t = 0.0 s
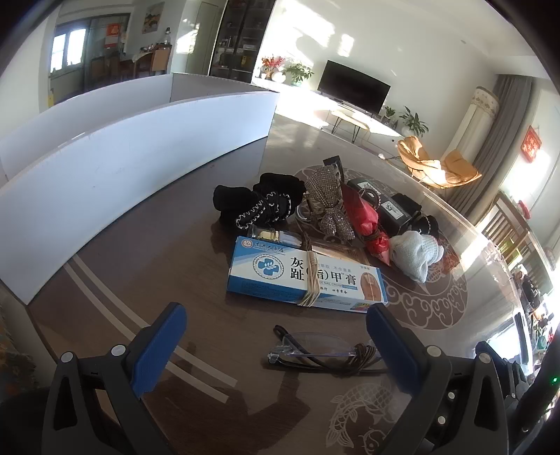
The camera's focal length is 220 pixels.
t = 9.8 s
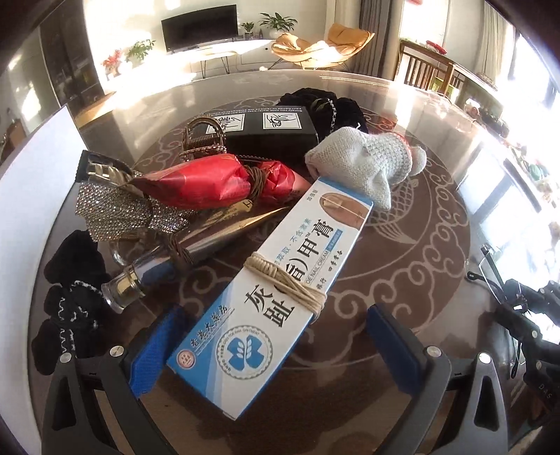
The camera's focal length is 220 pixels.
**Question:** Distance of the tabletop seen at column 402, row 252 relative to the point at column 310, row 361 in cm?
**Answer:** About 9.0 centimeters, straight-line.

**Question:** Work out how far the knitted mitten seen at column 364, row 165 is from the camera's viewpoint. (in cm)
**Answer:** Its depth is about 11.5 centimeters.

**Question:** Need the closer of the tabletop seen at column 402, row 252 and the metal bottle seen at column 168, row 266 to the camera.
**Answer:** The metal bottle is closer.

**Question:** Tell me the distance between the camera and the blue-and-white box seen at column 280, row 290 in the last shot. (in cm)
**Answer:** It's roughly 8.7 centimeters from the lens.

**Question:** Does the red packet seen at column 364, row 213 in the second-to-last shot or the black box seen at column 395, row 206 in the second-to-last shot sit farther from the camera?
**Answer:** Farther: the black box

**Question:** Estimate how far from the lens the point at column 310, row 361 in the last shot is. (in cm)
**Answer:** Estimated at 9.3 centimeters.

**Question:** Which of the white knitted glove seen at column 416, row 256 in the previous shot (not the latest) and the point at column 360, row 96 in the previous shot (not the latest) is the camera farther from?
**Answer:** The point at column 360, row 96 in the previous shot (not the latest), I'd say.

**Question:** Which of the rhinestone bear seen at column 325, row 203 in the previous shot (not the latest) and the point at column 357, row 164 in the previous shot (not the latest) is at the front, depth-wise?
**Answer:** The rhinestone bear seen at column 325, row 203 in the previous shot (not the latest), by the look of it.

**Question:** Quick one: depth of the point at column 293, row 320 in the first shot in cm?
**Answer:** The depth is 15.4 centimeters.

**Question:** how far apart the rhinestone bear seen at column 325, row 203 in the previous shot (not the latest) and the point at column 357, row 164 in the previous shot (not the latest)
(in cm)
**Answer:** Straight line: 26.1 centimeters.

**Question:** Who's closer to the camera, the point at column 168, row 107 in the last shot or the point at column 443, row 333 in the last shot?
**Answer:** The nearer one is the point at column 443, row 333 in the last shot.

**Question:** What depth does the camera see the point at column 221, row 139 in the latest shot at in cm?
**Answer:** 11.8 centimeters.

